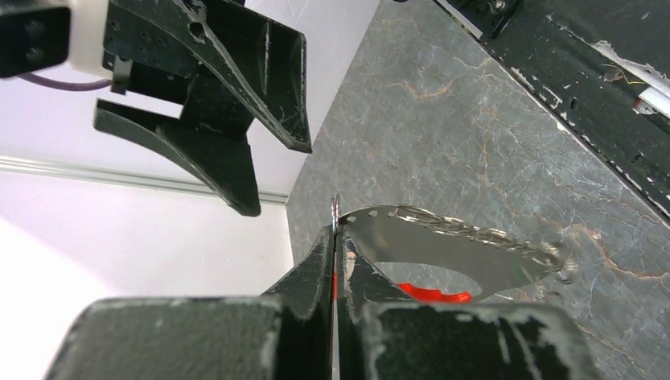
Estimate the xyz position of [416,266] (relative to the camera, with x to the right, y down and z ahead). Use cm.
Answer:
(11.6, 10.9, 49.3)

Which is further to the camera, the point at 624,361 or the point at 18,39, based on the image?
the point at 624,361

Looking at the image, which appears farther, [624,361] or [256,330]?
[624,361]

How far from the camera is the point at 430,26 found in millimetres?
544

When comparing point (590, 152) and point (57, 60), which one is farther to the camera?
point (590, 152)

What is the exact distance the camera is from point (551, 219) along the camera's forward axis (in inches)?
12.94

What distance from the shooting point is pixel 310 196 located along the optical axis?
0.917m

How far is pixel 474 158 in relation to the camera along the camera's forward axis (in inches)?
16.75

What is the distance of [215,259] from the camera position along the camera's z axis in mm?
912

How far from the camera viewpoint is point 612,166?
287mm

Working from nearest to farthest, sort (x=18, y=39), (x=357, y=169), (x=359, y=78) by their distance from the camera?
(x=18, y=39) < (x=357, y=169) < (x=359, y=78)

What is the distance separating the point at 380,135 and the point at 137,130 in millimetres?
468

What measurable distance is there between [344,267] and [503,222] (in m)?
0.331

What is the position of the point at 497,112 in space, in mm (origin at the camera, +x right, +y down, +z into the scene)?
(190, -91, 403)

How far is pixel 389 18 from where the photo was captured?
667 mm

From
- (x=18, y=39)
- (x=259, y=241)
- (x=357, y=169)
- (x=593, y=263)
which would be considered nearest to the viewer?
(x=18, y=39)

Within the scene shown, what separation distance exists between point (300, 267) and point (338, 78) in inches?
32.02

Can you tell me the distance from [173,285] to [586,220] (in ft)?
2.705

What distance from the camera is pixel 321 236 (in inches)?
5.17

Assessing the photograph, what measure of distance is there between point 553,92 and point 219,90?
12.51 inches

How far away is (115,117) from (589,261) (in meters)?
0.381

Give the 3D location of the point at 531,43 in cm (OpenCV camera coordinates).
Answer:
(21.5, -16.0, 37.4)

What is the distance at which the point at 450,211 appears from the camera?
449mm
